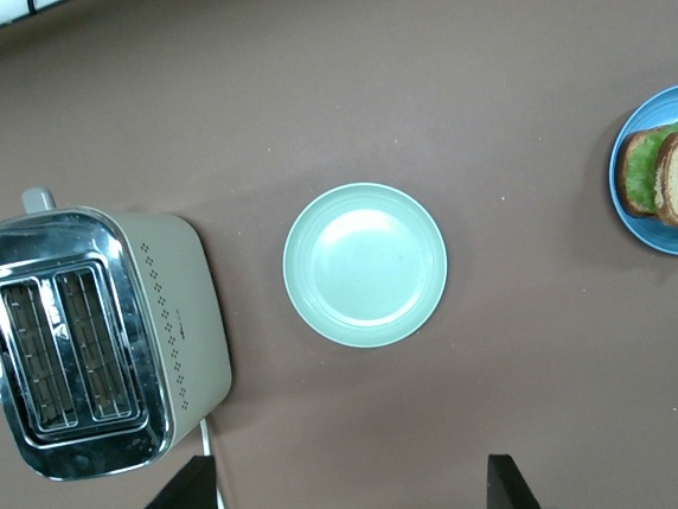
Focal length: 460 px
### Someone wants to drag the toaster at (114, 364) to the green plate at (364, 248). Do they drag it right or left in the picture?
Right.

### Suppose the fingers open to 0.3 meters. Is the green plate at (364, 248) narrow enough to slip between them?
Yes.

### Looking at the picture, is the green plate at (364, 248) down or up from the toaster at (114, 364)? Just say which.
Up.

